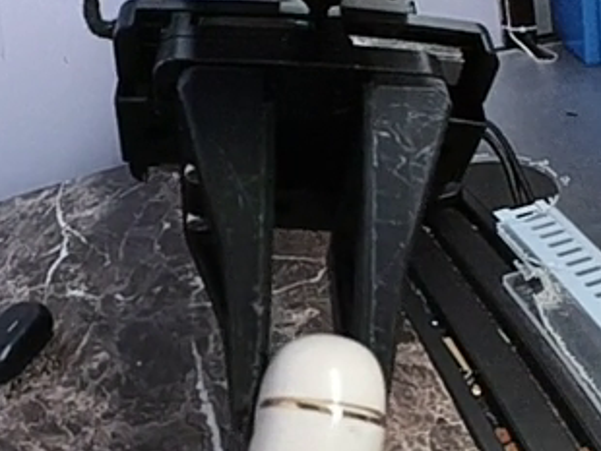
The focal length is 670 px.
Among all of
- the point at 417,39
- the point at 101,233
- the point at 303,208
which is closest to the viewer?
the point at 417,39

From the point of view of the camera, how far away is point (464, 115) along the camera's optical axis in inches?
7.26

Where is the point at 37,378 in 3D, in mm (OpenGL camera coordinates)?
(-153, -90, -362)

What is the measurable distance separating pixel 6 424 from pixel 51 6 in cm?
45.6

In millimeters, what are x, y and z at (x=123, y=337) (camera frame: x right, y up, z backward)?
(-106, -67, -385)

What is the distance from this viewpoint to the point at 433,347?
333mm

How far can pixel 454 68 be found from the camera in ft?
0.566

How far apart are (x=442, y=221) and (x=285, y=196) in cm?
26.5

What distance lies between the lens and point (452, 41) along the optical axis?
0.572ft

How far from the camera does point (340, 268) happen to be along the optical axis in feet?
0.590

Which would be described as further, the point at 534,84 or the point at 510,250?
the point at 534,84

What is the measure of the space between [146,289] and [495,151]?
0.279m

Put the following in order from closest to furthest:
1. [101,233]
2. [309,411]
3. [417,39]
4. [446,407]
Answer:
[309,411] < [417,39] < [446,407] < [101,233]

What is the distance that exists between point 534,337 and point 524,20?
0.512 metres

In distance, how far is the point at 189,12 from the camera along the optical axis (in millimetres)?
163

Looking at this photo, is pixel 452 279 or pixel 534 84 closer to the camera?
pixel 452 279

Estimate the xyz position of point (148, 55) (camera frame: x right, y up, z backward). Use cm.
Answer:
(-3.9, 4.5, -16.8)

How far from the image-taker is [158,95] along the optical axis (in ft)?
0.528

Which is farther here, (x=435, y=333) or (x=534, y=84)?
(x=534, y=84)

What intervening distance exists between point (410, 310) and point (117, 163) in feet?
1.467

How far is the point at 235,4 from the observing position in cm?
16.6

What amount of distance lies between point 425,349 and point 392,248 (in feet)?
0.677

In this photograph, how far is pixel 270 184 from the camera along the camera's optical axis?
144 mm
